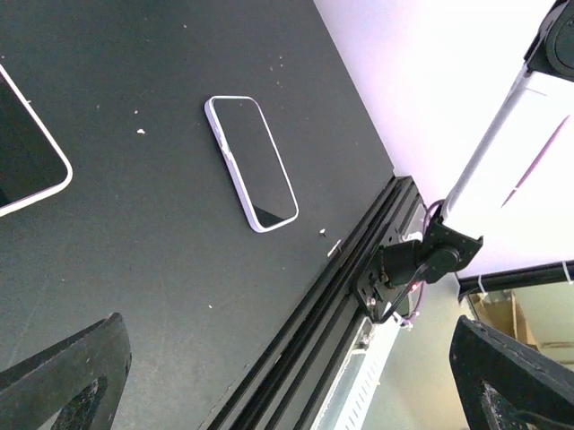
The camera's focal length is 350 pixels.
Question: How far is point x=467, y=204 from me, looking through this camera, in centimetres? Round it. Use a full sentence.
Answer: Seen from the camera, point x=467, y=204 lies at a depth of 41cm.

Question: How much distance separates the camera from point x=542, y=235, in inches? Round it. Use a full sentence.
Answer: From the lens, point x=542, y=235 is about 28in away.

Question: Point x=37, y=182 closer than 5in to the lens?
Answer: no

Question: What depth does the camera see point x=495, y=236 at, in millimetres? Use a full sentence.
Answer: Looking through the camera, point x=495, y=236 is about 744mm away.

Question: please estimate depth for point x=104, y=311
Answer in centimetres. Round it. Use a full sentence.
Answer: Point x=104, y=311 sits 24cm from the camera.

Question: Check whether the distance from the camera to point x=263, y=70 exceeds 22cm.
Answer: yes

